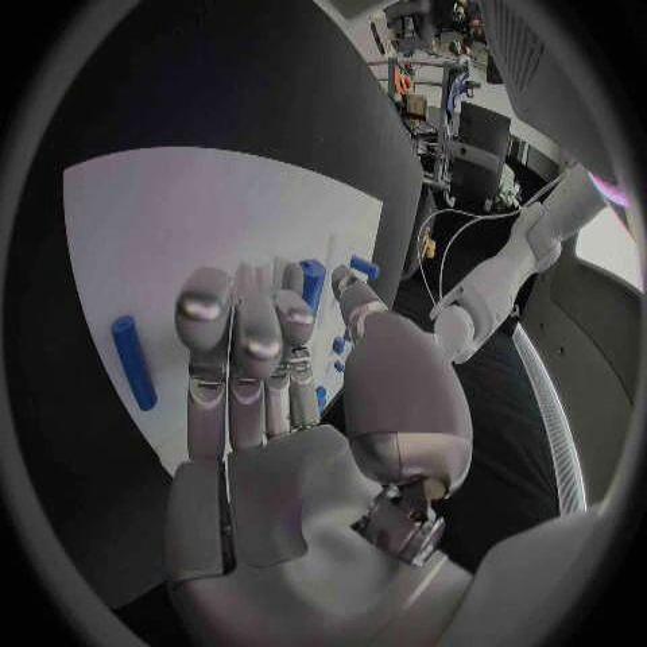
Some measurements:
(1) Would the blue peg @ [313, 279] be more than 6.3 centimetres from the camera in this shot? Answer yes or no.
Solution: yes
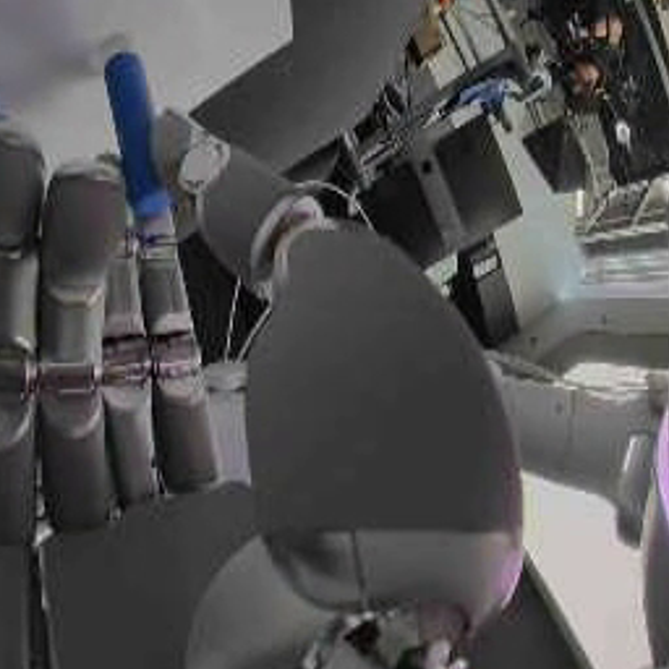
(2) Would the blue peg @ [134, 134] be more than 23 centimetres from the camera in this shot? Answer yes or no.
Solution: no
